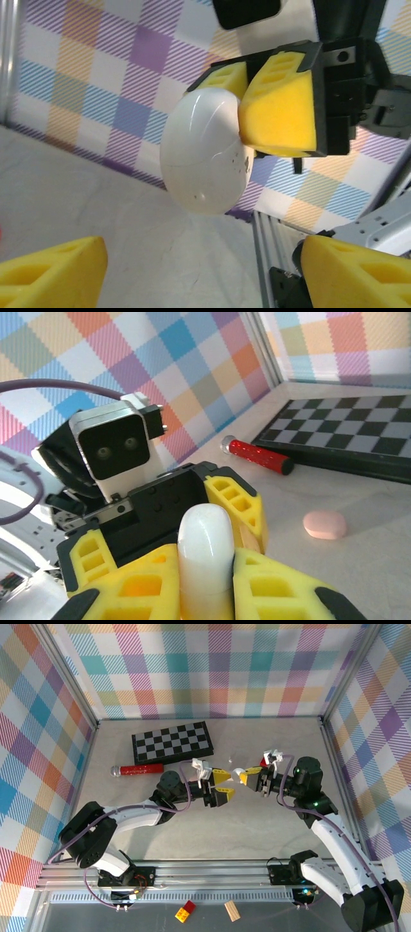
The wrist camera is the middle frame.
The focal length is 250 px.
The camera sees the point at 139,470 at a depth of 19.2 cm.
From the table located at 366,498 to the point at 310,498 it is 8.8 cm.
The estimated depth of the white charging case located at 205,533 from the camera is 8.3 cm.
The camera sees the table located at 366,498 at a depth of 40.0 cm.
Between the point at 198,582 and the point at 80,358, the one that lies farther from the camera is the point at 80,358.
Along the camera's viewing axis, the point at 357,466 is 43.0 cm out.
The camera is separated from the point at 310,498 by 45.6 cm.
